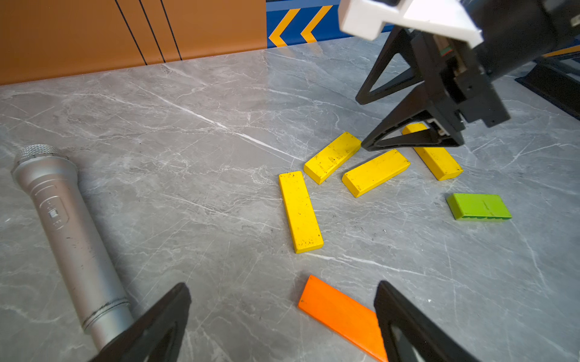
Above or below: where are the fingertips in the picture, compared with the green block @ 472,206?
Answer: Below
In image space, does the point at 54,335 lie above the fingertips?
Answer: No
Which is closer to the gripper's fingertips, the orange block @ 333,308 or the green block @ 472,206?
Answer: The orange block
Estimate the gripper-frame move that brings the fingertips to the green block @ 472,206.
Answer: Right 22.4 cm / down 5.1 cm / forward 13.8 cm
